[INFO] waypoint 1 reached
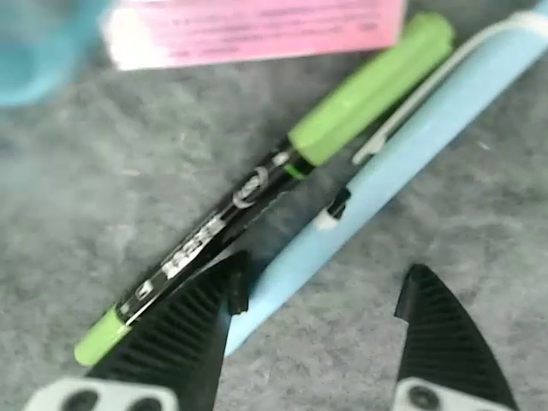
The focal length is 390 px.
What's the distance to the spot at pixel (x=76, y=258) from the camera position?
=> 12.3 centimetres.
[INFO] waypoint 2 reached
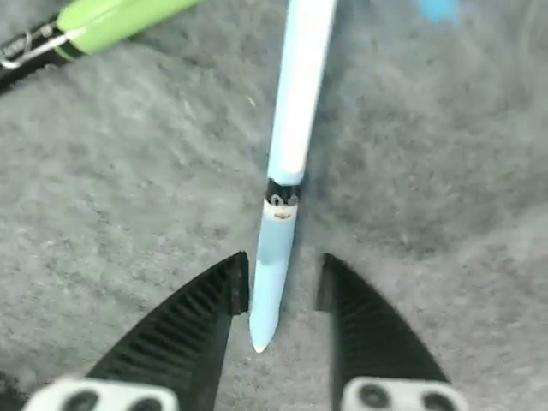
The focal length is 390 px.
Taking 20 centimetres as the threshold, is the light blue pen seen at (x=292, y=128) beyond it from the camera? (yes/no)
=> No.
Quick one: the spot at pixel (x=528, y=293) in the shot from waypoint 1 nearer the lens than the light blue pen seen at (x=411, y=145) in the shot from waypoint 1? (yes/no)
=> No.
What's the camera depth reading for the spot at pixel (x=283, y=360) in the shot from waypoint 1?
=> 14.5 centimetres.
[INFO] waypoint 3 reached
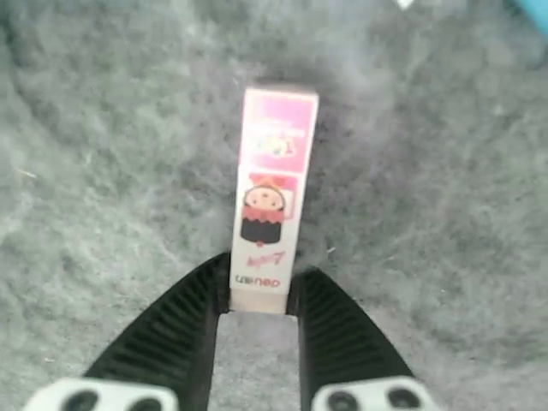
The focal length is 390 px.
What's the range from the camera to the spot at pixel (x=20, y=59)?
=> 10.2 centimetres.
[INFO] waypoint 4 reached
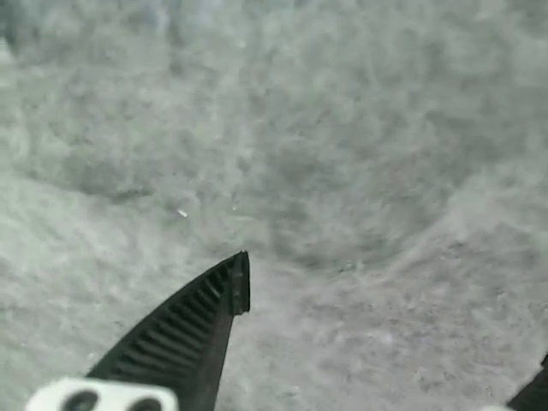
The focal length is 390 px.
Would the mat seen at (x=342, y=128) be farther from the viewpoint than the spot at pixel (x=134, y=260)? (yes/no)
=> No.
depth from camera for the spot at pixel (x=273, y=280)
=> 16.5 centimetres.
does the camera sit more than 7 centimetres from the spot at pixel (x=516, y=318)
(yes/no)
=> Yes.
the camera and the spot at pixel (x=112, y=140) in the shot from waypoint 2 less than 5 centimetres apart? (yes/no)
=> No.
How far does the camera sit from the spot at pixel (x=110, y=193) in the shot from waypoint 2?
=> 13.5 centimetres.
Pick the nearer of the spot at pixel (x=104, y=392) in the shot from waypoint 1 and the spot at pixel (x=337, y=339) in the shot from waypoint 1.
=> The spot at pixel (x=104, y=392) in the shot from waypoint 1.
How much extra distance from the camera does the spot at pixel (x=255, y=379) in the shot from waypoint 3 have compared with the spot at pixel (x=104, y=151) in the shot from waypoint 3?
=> 4.0 centimetres.
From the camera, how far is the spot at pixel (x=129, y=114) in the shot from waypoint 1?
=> 10.3 centimetres.
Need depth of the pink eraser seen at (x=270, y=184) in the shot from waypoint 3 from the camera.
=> 10.2 centimetres.
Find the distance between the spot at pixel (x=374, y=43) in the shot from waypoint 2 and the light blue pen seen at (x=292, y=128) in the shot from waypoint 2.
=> 3.0 centimetres.
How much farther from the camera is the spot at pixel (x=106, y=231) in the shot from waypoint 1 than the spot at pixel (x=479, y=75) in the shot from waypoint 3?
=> 2.0 centimetres.
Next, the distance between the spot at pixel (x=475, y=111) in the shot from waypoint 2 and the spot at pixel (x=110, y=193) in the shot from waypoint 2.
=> 11.8 centimetres.
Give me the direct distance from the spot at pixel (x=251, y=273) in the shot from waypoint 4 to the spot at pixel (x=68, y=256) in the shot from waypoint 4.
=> 7.7 centimetres.
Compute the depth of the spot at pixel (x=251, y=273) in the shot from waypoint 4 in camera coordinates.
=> 16.3 centimetres.
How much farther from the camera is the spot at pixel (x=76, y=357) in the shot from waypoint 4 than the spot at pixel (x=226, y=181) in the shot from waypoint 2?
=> 6.3 centimetres.
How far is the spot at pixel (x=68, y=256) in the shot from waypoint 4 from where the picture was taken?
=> 16.3 centimetres.
